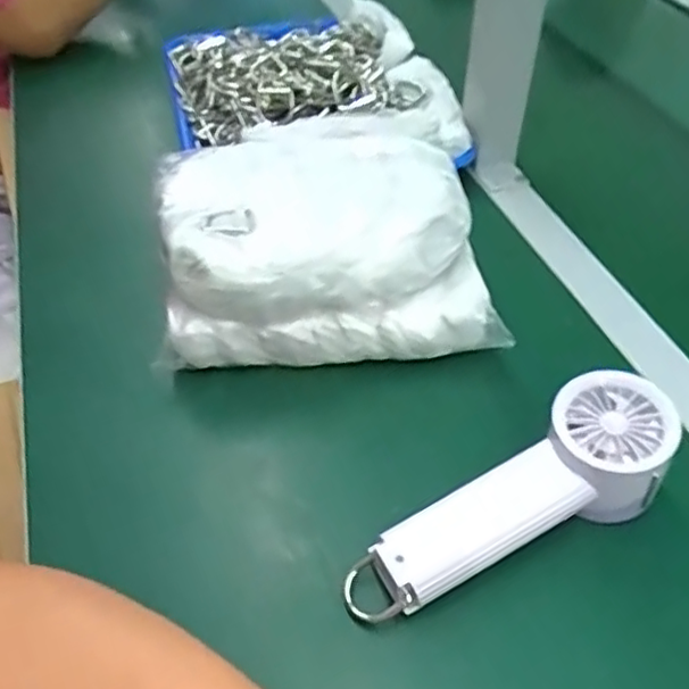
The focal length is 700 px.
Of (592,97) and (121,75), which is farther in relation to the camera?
(592,97)

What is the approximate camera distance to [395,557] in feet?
1.164

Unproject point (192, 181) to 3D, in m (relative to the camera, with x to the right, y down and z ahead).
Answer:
(-0.107, -0.115, 0.496)

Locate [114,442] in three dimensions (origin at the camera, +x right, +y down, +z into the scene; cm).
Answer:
(-16.7, 7.1, 50.9)

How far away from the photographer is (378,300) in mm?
453

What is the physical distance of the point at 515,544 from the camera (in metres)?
0.365

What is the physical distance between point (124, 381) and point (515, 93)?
1.283ft

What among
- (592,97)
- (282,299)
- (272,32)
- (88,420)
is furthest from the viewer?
(592,97)

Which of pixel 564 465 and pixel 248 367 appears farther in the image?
pixel 248 367

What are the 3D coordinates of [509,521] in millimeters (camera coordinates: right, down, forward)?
(85, 91, 361)

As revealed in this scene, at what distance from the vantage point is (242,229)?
443 millimetres

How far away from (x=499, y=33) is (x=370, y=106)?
0.120 meters

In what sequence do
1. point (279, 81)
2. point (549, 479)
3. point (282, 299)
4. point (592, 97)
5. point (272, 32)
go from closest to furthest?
point (549, 479)
point (282, 299)
point (279, 81)
point (272, 32)
point (592, 97)

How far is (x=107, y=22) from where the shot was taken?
83.6 cm

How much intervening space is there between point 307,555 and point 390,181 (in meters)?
0.254

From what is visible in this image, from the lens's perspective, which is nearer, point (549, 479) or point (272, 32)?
point (549, 479)

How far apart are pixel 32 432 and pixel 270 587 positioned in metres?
0.229

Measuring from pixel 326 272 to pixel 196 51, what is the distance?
15.97 inches

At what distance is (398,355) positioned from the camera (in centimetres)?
46.7

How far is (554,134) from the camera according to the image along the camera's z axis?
1442mm

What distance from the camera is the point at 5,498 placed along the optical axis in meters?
0.537

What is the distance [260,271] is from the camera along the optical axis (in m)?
0.421

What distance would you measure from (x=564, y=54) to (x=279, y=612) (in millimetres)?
1248
